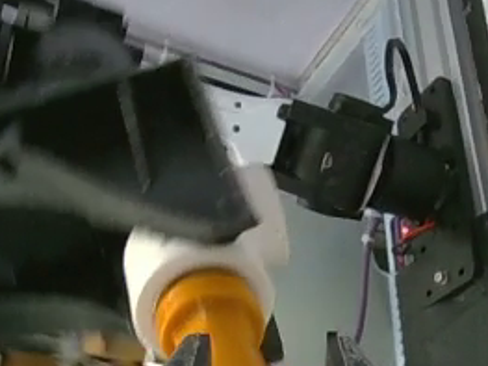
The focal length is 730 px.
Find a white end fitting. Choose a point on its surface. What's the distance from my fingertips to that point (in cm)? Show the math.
Where the fingertips would meet: pixel (272, 350), depth: about 14.9 cm
White end fitting: pixel (160, 261), depth: about 18.7 cm
Forward = object depth - fingertip depth = 18.7 - 14.9 = 3.8 cm
Right of the fingertips: about -2.9 cm
Down from the fingertips: about -1.8 cm
Distance = sqrt(forward^2 + right^2 + down^2) = sqrt(3.8^2 + (-2.9)^2 + (-1.8)^2) = 5.1 cm
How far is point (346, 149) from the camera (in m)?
0.525
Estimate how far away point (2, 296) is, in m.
0.261
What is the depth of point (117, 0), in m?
0.818
